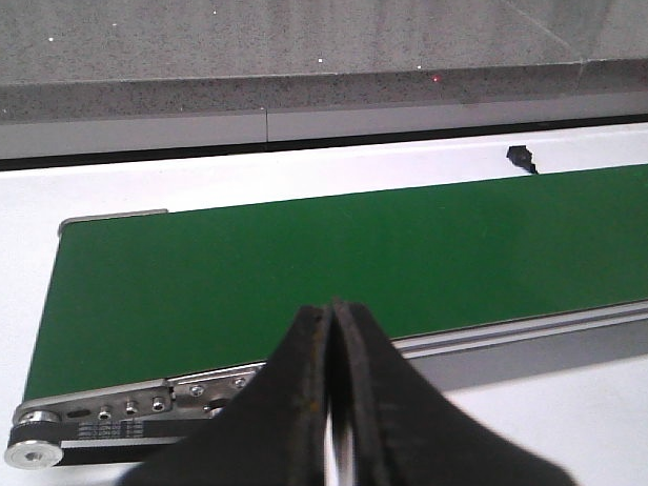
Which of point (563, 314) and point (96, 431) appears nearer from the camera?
point (96, 431)

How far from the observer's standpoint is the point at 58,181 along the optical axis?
0.540 metres

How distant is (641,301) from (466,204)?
0.142 m

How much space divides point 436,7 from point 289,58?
0.263 meters

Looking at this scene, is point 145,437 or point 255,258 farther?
point 255,258

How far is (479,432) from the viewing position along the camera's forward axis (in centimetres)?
6.9

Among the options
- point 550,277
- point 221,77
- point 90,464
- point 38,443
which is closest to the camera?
point 38,443

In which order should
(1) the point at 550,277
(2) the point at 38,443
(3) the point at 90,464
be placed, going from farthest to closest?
(1) the point at 550,277, (3) the point at 90,464, (2) the point at 38,443

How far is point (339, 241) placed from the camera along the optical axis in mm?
392

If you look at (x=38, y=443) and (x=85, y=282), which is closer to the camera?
(x=38, y=443)

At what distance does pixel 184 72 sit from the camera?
1.735 feet

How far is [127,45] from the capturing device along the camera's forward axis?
1.862ft

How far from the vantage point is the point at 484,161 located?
598mm

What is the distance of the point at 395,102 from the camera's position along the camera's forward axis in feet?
1.958

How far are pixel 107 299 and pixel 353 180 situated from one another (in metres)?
0.300

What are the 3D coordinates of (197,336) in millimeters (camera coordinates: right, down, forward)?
(-79, 57, 324)

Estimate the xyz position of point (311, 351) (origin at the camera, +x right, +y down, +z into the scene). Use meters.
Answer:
(-0.002, 0.020, 0.095)

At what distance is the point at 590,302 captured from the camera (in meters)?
0.358

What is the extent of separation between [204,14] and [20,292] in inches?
16.06

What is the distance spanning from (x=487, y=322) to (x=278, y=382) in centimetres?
28.6

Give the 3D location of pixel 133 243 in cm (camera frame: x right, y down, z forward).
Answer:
(-14.0, 0.0, 38.0)

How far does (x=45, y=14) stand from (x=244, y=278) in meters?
0.492

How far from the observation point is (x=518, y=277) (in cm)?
37.3
